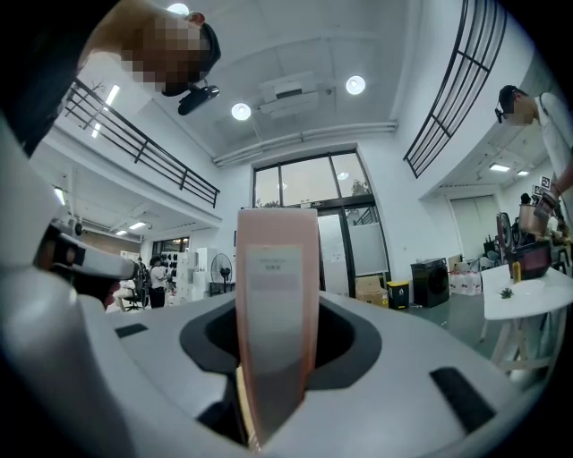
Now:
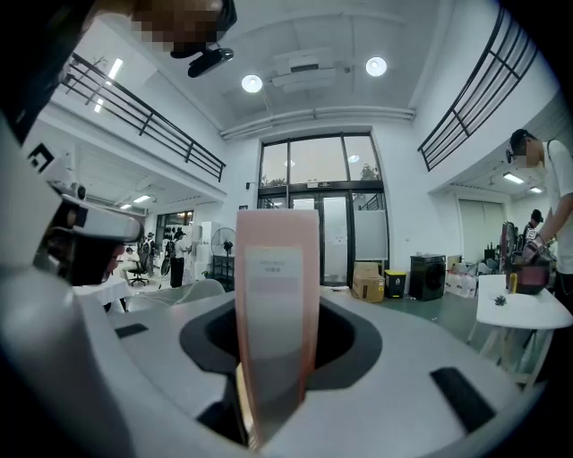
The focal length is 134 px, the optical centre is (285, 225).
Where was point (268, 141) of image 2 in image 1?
[259, 166]
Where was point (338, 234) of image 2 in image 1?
[336, 252]
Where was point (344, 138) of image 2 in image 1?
[331, 157]
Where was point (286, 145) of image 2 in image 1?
[277, 169]
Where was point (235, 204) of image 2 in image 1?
[230, 230]
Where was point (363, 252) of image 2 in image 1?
[362, 267]
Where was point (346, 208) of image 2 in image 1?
[340, 225]
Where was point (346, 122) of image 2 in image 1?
[332, 142]
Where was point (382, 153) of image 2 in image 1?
[370, 167]
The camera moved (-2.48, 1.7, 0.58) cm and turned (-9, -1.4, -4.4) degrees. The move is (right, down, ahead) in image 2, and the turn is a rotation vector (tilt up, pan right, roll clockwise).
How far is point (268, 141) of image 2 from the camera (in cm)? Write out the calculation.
Same point in image 1: (259, 166)
Lens distortion: too large to triangulate
Estimated depth ≈ 396.3 cm
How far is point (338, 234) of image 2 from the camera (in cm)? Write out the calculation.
Same point in image 1: (336, 252)
Lens distortion: small
Corrected for the turn = (336, 252) rotated by (9, 1.4, 4.4) degrees = (337, 235)
Shift in x = 337 − 338 = -1 px, too small to triangulate
Estimated depth ≈ 305.5 cm
